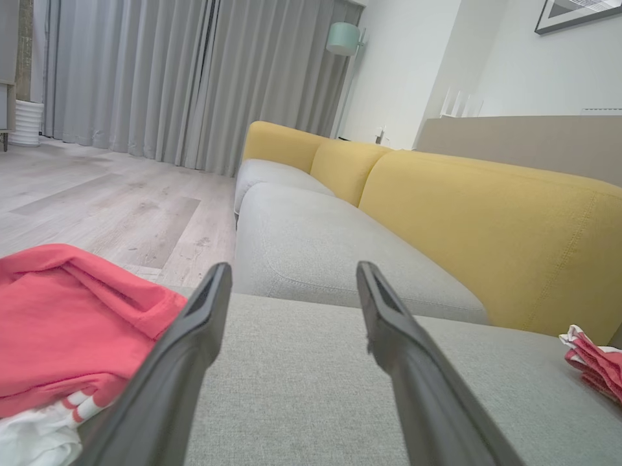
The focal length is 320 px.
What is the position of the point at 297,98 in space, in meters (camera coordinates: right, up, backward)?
(-0.153, 1.444, -3.461)

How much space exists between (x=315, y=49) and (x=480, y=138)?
100.38 inches

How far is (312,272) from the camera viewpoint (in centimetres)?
64.3

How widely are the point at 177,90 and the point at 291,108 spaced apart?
1187mm

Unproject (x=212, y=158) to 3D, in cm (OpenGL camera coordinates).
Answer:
(-107.6, 81.1, -344.7)

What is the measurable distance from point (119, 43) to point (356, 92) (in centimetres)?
232.4

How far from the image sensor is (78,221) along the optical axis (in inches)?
53.47

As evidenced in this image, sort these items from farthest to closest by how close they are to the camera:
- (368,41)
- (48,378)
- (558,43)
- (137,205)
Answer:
1. (368,41)
2. (137,205)
3. (558,43)
4. (48,378)

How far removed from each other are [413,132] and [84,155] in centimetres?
270.4

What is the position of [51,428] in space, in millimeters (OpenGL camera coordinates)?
(-141, -107, -153)

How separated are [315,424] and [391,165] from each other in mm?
1417

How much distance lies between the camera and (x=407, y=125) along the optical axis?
79.59 inches

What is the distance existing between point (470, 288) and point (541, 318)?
179mm

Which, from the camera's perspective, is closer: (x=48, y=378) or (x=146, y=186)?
(x=48, y=378)

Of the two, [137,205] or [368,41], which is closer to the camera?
[137,205]

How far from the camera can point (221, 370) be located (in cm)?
26.5

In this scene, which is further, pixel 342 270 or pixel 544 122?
pixel 544 122

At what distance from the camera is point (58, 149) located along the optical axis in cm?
263.1

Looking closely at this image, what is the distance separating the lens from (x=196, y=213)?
1907 mm

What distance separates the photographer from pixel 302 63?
337.4 cm

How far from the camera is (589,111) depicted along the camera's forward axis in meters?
1.251

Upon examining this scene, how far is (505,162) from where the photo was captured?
128.3 centimetres

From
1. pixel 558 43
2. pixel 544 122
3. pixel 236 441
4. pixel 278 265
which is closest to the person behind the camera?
pixel 236 441
